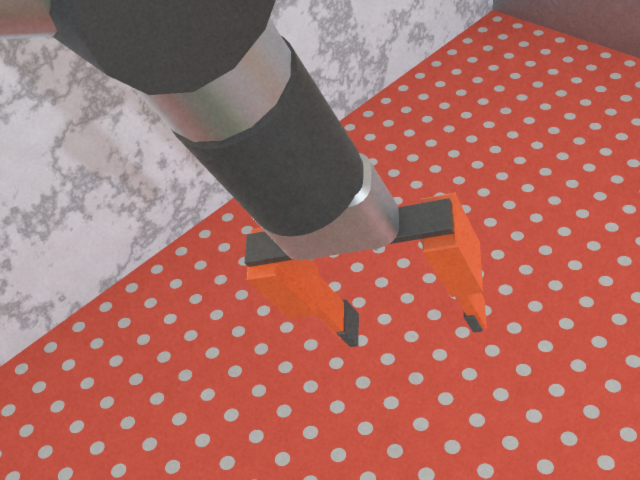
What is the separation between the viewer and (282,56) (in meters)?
0.288

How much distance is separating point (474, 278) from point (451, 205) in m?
0.044

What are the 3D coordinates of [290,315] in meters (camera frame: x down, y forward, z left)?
(0.043, 0.458, 0.017)

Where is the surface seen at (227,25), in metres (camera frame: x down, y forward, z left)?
(-0.064, 0.242, 0.028)

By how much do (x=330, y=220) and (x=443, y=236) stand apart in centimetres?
6.8

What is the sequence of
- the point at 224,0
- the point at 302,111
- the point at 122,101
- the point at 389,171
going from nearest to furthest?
the point at 224,0 → the point at 302,111 → the point at 122,101 → the point at 389,171

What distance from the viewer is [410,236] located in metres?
0.386

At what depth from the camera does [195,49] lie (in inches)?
9.39

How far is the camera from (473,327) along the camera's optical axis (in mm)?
474

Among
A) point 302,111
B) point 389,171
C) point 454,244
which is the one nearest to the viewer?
point 302,111

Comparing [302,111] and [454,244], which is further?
[454,244]

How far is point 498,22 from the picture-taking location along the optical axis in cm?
119.8

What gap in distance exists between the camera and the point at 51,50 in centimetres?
73.0

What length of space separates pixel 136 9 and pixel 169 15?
11 mm

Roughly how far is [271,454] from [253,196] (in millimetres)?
461

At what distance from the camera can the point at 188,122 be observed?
11.16 inches

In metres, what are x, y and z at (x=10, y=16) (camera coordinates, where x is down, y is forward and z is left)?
(-0.059, 0.214, 0.082)

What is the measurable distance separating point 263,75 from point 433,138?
2.516 ft

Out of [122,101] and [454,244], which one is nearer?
[454,244]

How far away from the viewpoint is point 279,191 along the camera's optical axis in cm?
31.9

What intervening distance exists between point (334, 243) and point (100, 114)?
1.603 ft

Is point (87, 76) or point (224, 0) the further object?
point (87, 76)

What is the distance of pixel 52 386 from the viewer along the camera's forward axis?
32.26 inches
